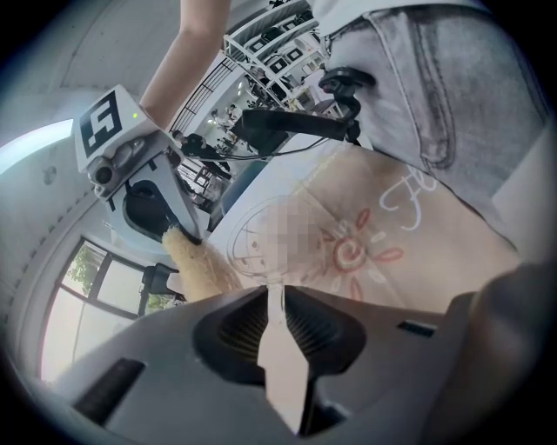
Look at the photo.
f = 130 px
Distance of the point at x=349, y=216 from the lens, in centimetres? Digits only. 16.1
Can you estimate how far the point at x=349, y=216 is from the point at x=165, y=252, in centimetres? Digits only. 21.4
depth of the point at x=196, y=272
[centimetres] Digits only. 9.3
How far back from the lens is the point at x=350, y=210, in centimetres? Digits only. 16.4
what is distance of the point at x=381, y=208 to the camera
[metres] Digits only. 0.134
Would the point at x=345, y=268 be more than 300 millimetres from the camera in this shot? No.
